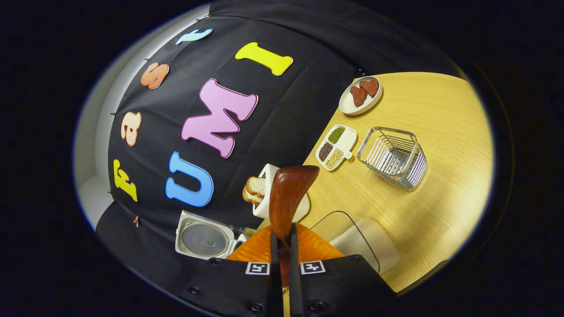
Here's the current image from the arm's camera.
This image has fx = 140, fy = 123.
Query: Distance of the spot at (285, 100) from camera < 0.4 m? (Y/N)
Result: N
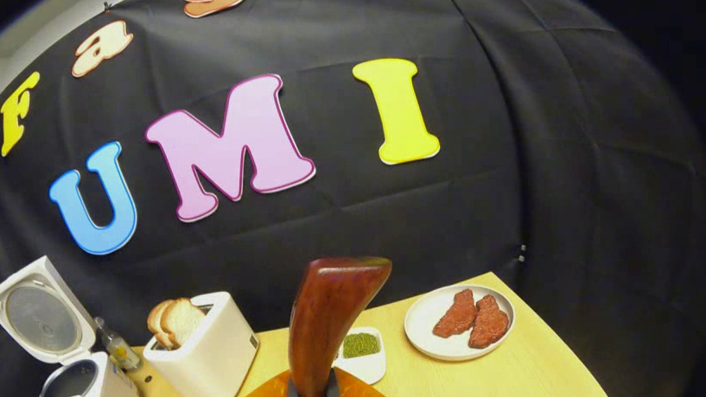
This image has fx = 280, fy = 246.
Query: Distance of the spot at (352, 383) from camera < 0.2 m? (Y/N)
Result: Y
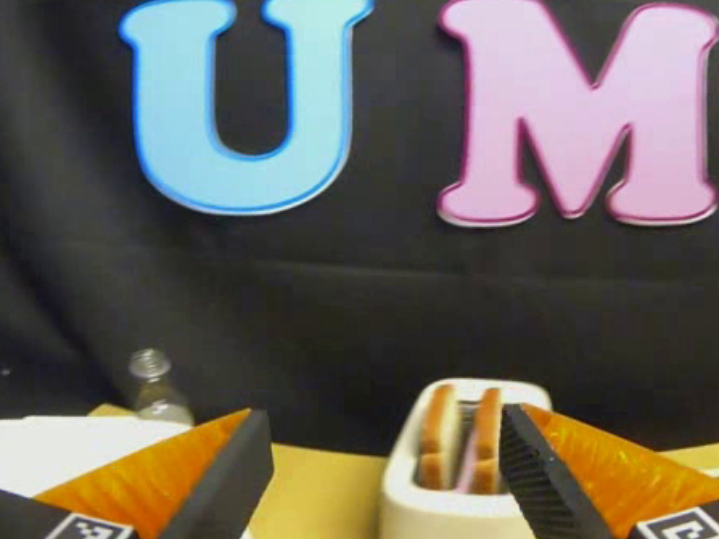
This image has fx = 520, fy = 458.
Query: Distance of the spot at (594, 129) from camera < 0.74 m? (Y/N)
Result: Y
